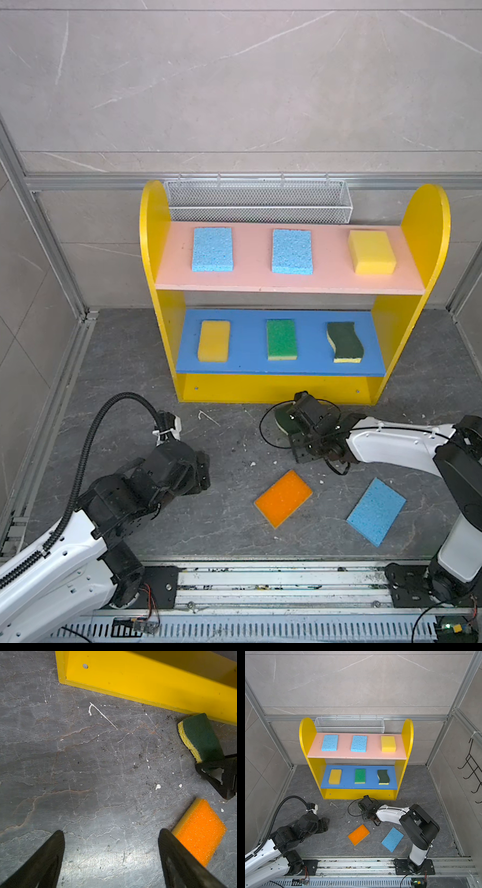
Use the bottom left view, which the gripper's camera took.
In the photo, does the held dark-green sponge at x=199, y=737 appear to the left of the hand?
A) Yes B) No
B
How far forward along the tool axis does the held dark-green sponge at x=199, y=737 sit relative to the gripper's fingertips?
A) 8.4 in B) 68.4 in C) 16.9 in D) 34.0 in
A
